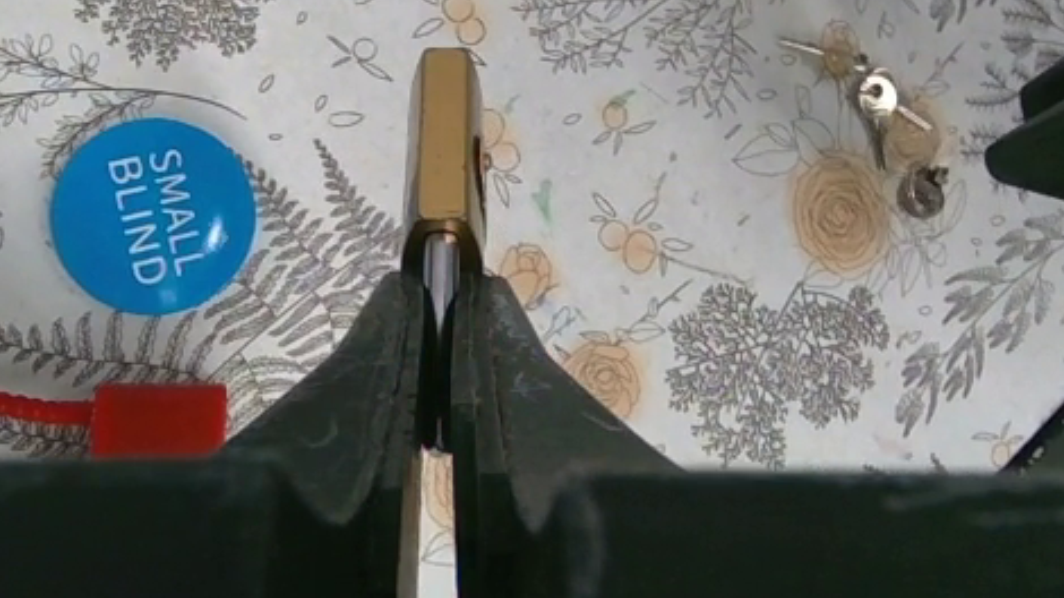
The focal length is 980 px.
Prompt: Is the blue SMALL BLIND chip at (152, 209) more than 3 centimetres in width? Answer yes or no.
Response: yes

